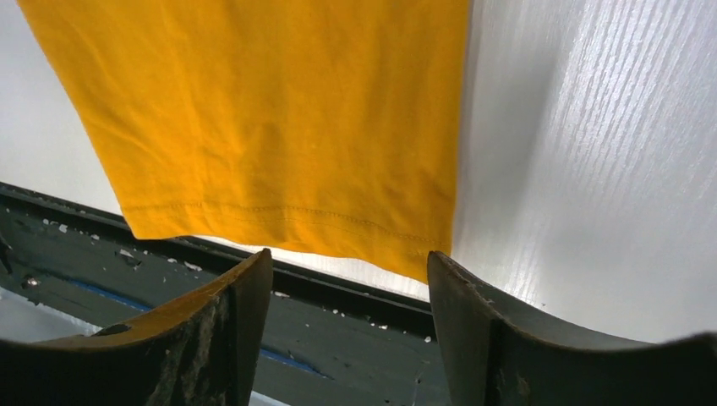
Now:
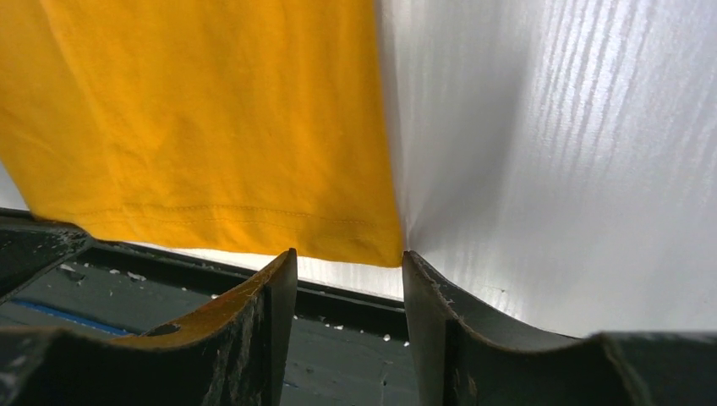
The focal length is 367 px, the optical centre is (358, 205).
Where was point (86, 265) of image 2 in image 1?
[145, 252]
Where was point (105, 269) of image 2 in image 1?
[163, 257]
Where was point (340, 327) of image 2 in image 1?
[384, 327]
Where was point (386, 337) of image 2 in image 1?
[427, 339]
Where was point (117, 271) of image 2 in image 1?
[174, 260]
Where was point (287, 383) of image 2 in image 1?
[322, 377]
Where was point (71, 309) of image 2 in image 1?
[124, 292]
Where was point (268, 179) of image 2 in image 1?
[340, 188]
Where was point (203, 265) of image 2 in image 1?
hidden
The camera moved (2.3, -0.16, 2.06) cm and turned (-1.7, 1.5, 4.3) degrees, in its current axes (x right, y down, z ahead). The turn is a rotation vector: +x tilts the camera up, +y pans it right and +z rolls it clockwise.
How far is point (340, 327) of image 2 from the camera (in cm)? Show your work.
Match in image 1: (384, 327)
Lens distortion: small
Corrected for the turn = (384, 327) rotated by (1.7, -1.5, -4.3) degrees = (383, 313)
Disparity in x = 383 - 340 = 43 px
Pixels from centre = 383 - 358 = 25 px
Depth = (focal length * move right - pixels from centre * move ahead) / disparity = (367 * 2.3 - 25 * 2.06) / 43 = (844.1 - 51.5) / 43 = 792.6 / 43 = 18.4 cm
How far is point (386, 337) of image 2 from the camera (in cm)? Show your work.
Match in image 1: (427, 339)
Lens distortion: small
Corrected for the turn = (427, 339) rotated by (1.7, -1.5, -4.3) degrees = (426, 321)
Disparity in x = 426 - 386 = 40 px
Pixels from centre = 426 - 358 = 68 px
Depth = (focal length * move right - pixels from centre * move ahead) / disparity = (367 * 2.3 - 68 * 2.06) / 40 = (844.1 - 140.08) / 40 = 704.02 / 40 = 17.6 cm
